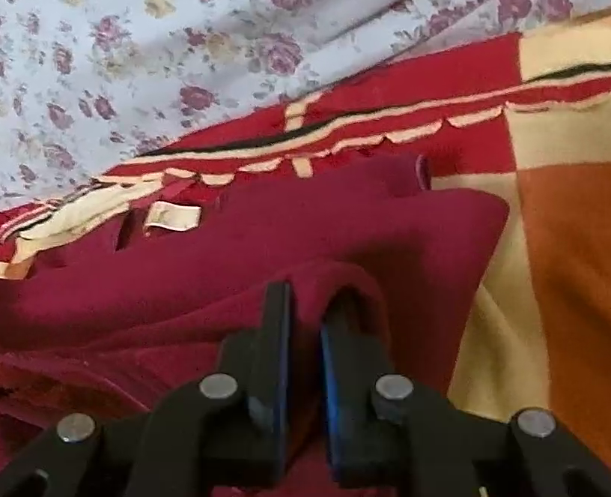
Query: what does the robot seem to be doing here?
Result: it seems to be gripping or handling a piece of clothing on a bed, maybe to fold it.
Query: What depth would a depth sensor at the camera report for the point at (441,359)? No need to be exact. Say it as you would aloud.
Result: fourteen centimetres
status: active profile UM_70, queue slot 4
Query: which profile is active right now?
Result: the active profile is UM_70.
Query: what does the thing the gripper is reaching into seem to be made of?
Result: soft fabric
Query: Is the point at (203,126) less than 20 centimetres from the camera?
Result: nope
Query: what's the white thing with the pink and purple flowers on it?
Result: it's a floral printed cloth, probably a bedsheet.
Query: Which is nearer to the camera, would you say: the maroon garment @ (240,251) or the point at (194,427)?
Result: the point at (194,427)
